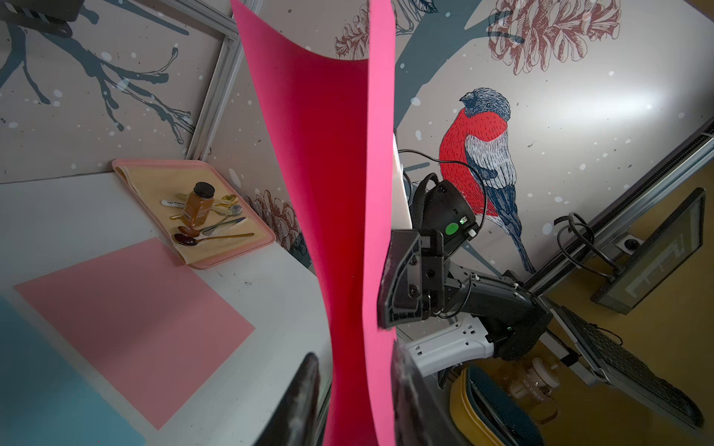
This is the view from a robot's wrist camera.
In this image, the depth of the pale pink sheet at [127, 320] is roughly 42 cm.
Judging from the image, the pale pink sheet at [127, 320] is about 30 cm long.
